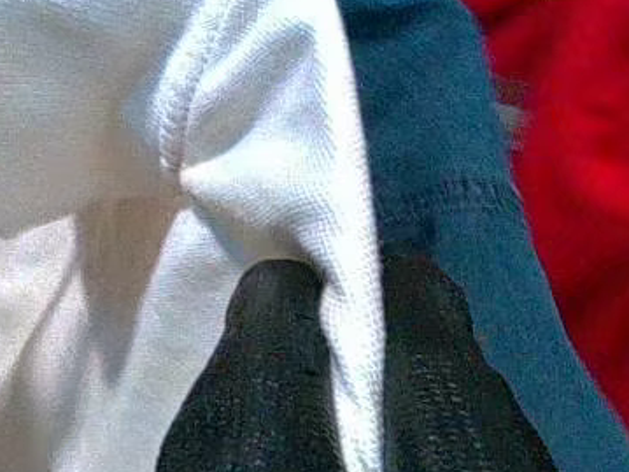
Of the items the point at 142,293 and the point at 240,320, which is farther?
the point at 142,293

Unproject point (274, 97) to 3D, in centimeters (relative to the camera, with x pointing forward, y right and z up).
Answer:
(8.9, -0.5, 1.8)

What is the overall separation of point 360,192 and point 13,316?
143 millimetres

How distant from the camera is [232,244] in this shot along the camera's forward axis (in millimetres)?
102

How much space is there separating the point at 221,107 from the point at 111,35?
2.1 cm

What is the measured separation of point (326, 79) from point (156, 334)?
2.39 inches

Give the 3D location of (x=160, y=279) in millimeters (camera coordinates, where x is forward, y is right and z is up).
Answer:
(119, -26, -7)

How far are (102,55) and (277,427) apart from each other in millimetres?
65

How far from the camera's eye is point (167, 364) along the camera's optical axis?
4.76 inches

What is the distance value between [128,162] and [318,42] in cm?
4.8

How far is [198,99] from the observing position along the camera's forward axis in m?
0.10

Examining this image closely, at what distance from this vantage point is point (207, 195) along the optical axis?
0.10 meters

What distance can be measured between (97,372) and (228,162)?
76 mm

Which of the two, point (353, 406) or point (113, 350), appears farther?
point (113, 350)

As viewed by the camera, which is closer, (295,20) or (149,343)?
(295,20)

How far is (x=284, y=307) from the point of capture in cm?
7.1

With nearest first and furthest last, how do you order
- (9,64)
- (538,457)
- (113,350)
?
1. (538,457)
2. (9,64)
3. (113,350)

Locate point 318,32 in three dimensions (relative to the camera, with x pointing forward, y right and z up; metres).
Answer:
(0.082, 0.000, 0.024)

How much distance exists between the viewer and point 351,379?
0.07 meters

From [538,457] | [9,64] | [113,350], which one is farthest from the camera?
[113,350]

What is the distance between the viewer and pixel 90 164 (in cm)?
11.9

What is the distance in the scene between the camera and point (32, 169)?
0.12 metres

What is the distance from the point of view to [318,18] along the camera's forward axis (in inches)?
3.26
